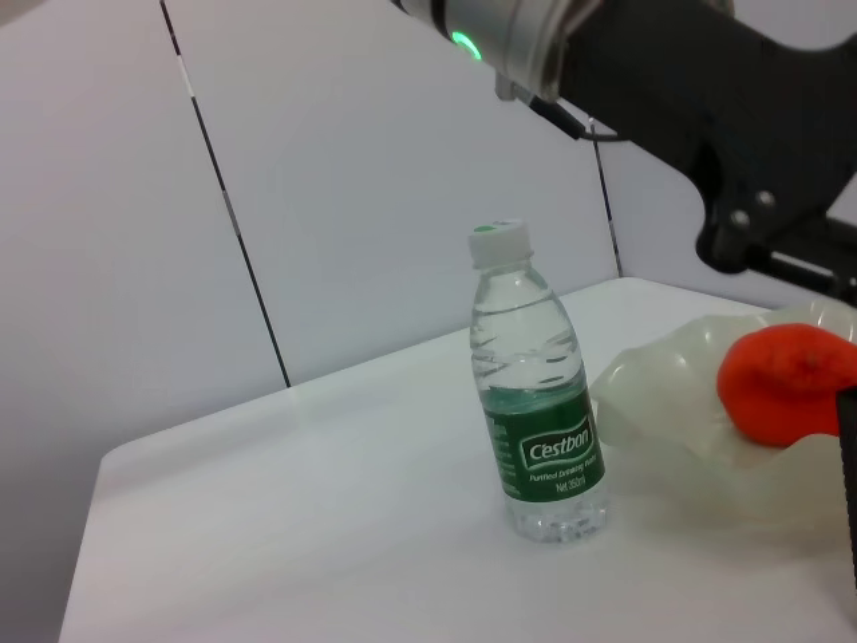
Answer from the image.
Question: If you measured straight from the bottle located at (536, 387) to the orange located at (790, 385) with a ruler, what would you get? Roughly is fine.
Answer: 15 cm

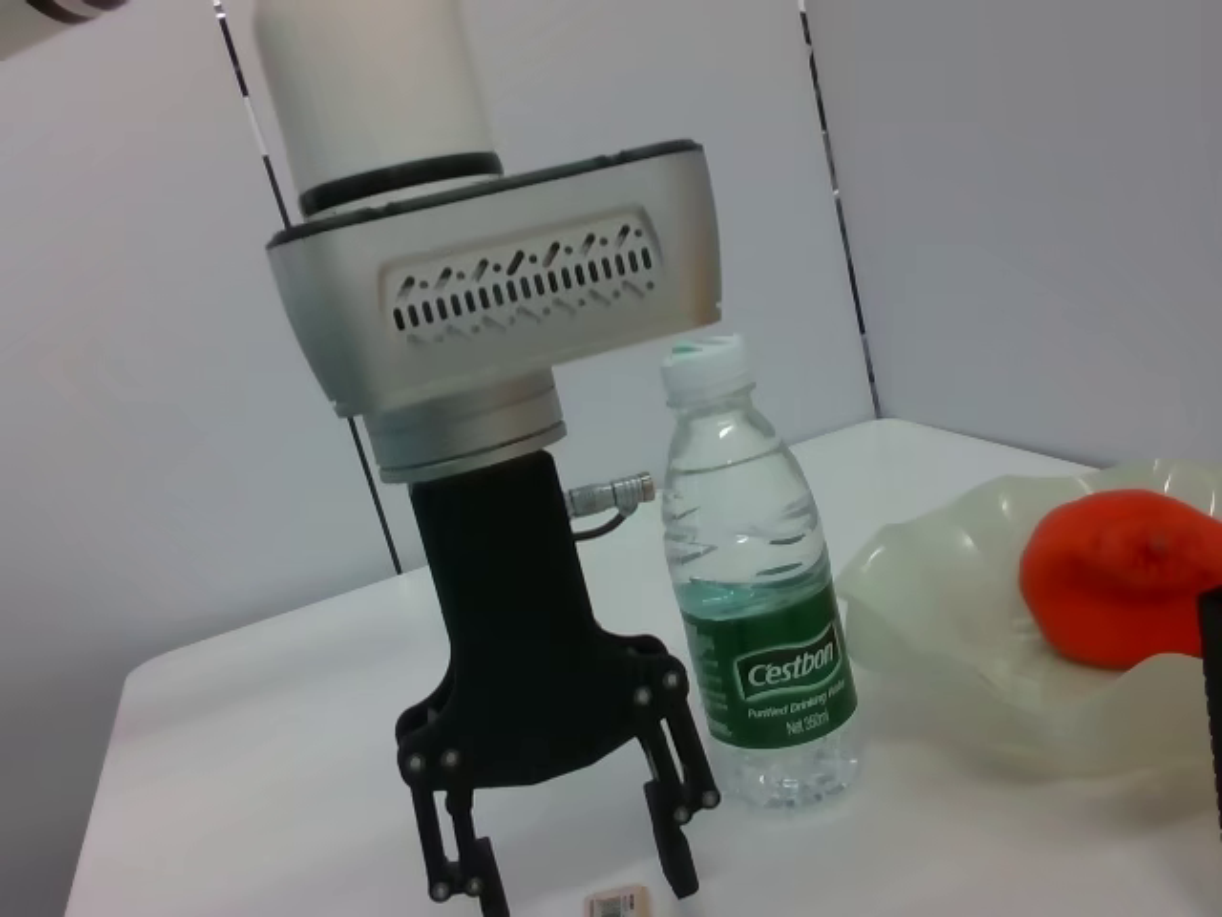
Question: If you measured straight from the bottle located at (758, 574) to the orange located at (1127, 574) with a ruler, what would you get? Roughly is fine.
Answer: 15 cm

